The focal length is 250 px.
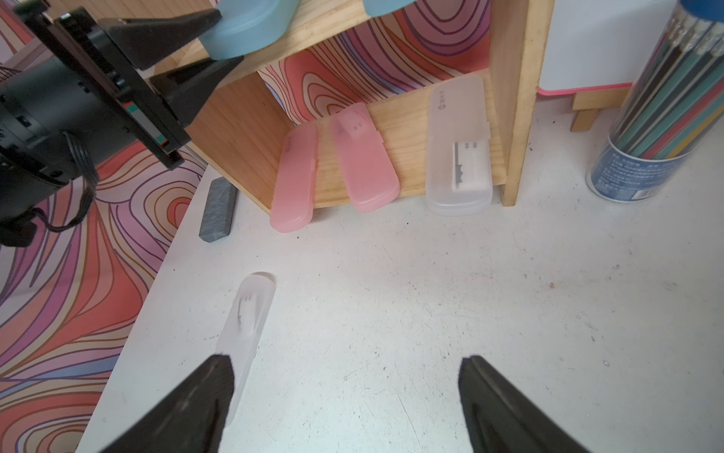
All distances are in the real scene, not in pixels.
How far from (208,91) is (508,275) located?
1.223ft

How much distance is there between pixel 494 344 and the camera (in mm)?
291

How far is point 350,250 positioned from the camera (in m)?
0.431

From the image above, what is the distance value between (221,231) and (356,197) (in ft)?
1.191

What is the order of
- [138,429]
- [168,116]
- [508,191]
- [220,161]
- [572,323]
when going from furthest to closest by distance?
[220,161] → [508,191] → [572,323] → [168,116] → [138,429]

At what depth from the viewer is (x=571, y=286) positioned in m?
0.286

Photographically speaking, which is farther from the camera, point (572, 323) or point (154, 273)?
point (154, 273)

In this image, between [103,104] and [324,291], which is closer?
[103,104]

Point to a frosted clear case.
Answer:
(459, 150)

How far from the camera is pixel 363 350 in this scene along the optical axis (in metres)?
0.346

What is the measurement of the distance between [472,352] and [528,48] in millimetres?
283

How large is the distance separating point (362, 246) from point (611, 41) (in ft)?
1.272

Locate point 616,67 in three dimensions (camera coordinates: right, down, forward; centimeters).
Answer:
(31.8, -17.6, 30.1)

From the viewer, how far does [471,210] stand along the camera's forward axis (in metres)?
0.301

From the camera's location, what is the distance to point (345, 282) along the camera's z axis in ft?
1.332

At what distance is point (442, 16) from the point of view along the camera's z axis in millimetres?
456

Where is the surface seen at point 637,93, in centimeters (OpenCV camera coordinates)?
(25.6, -10.9, 22.5)

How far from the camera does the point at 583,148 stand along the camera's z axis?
349 mm
